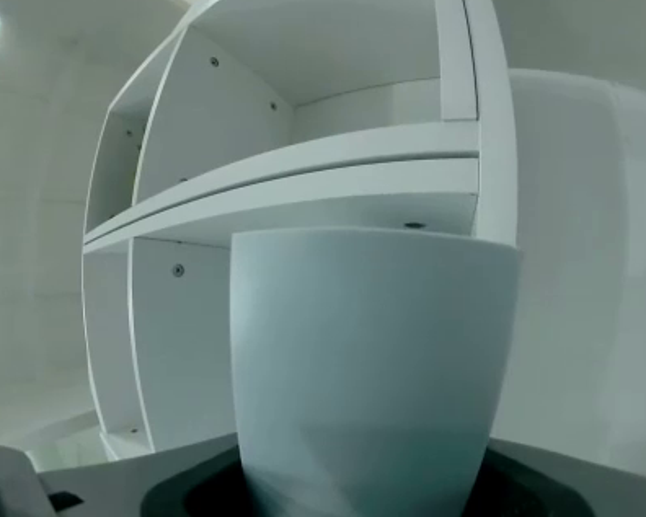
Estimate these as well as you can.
- Range to point (579, 411), in cm? Use a full sentence.
- The estimated depth of point (579, 411) from the camera is 17.4 centimeters.
- which one closer to camera, point (162, 433) or point (420, 118)? Use a full sentence.
- Between point (162, 433) and point (420, 118), the one closer to the camera is point (162, 433).
- Give the 3D distance separating point (499, 173) and point (420, 118). Use cm. Use a full sentence.
- The vector from point (499, 173) to point (420, 118) has a length of 32.1 centimeters.
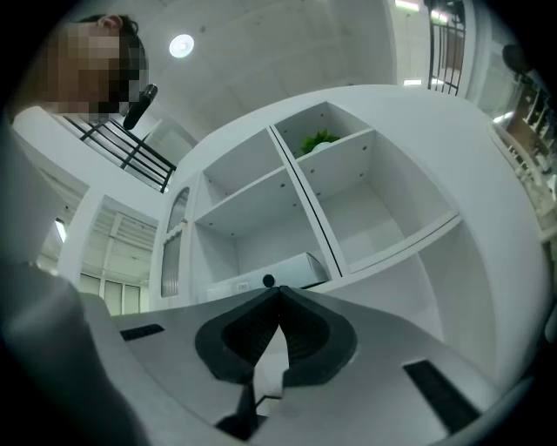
- Range to point (262, 192), in cm? Use a full sentence.
- The estimated depth of point (262, 192) from the camera is 42.0 centimeters.
- which one closer to camera, point (384, 302) or point (206, 130)? Use a full sentence.
- Between point (384, 302) and point (206, 130), the one closer to the camera is point (384, 302).
- Give the 3D distance separating point (262, 192) and point (384, 302). Use cm. Use a full sentence.
- The vector from point (262, 192) to point (384, 302) has a length of 53.3 centimeters.
